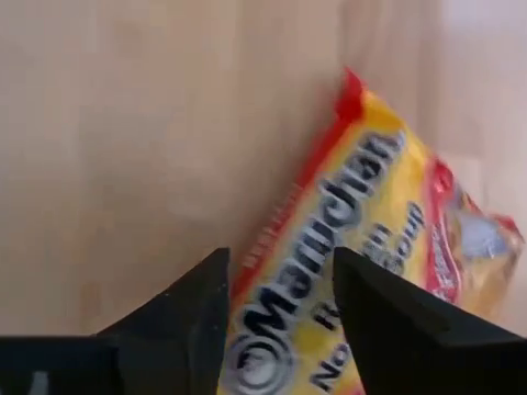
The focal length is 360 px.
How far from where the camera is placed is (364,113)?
12.4 centimetres

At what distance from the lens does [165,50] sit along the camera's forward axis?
0.118 metres

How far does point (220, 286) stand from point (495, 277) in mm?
123

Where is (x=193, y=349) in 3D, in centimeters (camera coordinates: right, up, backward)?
(-1.2, -2.6, -6.0)

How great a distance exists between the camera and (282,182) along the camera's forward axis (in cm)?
13.6

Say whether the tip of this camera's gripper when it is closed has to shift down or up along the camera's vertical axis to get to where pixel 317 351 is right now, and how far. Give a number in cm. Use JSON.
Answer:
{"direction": "down", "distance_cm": 2.9}

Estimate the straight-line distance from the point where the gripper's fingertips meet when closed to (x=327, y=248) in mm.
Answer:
14

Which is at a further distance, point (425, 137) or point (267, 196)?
point (425, 137)

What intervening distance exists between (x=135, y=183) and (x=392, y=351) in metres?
0.087

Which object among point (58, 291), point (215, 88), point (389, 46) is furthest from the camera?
point (389, 46)

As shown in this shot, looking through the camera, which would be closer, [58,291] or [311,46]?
[58,291]

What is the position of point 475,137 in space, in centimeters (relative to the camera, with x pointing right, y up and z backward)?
(10.8, 3.1, -18.3)

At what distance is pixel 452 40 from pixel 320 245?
136 millimetres

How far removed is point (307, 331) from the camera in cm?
11.0

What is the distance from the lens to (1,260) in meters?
0.098

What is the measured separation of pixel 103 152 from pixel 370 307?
89 mm

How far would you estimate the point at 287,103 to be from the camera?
137 millimetres

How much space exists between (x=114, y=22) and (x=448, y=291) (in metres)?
0.149

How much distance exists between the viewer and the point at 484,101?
187 millimetres

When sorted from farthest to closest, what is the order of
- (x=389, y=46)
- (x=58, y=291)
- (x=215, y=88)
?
(x=389, y=46) → (x=215, y=88) → (x=58, y=291)

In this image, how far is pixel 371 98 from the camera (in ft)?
0.422

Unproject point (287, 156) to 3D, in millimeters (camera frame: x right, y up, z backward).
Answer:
(9, 16, -137)

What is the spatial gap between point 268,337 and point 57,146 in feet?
0.283

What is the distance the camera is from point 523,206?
200 millimetres

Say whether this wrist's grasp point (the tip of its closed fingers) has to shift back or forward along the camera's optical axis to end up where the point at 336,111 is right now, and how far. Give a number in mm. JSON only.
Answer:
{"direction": "forward", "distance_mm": 33}

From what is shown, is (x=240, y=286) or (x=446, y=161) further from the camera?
(x=446, y=161)

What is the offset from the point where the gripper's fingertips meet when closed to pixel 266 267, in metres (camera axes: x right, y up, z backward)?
(-0.006, -0.003, -0.002)
